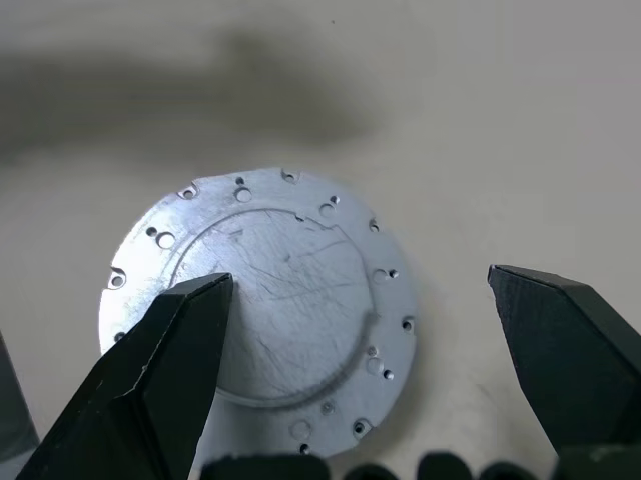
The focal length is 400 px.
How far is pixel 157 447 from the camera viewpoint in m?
0.062

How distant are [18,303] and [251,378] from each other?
0.101 m

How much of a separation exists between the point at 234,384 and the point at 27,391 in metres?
0.083

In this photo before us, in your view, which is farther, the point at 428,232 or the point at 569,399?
the point at 428,232

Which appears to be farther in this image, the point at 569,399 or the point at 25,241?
the point at 25,241

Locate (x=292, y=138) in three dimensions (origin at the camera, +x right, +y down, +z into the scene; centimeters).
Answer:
(-1.1, -4.8, 18.7)

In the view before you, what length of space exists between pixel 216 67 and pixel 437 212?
13.0 cm

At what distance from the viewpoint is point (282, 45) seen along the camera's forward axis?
0.211m

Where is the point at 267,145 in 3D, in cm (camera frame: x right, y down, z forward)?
(-2.2, -4.4, 18.3)

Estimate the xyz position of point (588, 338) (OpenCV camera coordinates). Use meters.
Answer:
(0.047, 0.017, 0.067)

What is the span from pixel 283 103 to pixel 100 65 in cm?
8.9

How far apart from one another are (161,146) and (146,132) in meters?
0.010

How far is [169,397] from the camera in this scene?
0.065 m

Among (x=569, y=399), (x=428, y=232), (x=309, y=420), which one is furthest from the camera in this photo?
(x=428, y=232)

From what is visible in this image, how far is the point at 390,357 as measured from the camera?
0.108 metres

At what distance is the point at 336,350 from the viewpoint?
10.0 centimetres

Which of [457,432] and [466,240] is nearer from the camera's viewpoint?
[457,432]

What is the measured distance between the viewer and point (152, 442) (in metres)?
0.062

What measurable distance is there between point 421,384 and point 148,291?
0.334 ft

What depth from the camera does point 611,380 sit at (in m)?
0.063

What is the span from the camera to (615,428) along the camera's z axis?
0.061 meters

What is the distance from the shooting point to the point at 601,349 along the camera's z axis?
0.213ft

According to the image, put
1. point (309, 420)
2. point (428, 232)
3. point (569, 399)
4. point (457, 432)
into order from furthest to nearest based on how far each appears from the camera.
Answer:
point (428, 232)
point (457, 432)
point (309, 420)
point (569, 399)
